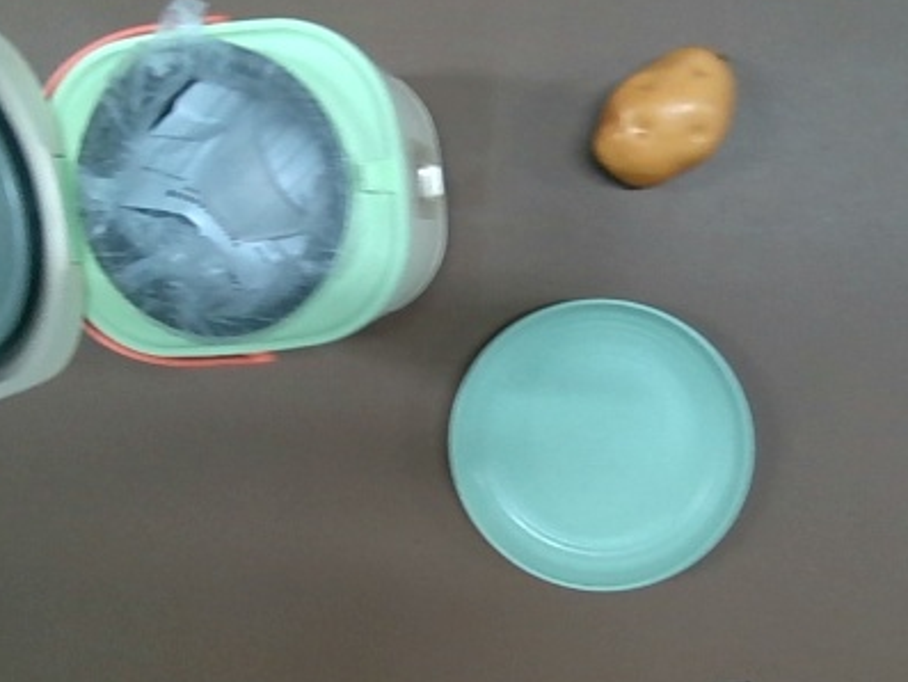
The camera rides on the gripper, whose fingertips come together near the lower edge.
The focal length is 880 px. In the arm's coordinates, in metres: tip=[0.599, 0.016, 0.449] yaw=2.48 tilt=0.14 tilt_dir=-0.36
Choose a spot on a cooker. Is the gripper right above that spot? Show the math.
Cooker: pixel (232, 191)
Spot straight below the gripper: (589, 342)
Gap right in the image ~ -0.158 m
Gap up in the image ~ 0.097 m
Image right, in the arm's axes = (cos(yaw), sin(yaw)) = (cos(2.48), sin(2.48)) = (-0.789, 0.614)
Image up, in the arm's axes = (-sin(yaw), cos(yaw)) = (-0.614, -0.789)
Move = gap right * image right + gap up * image up = -0.158 * (-0.789, 0.614) + 0.097 * (-0.614, -0.789) = (0.065, -0.174) m
Goal = tip + move = (0.599, 0.016) + (0.065, -0.174) = (0.664, -0.158) m
Distance to move = sqrt(0.065**2 + (-0.174)**2) = 0.186 m
Lined up (within 0.02 m)? 0.186 >= 0.02, so no
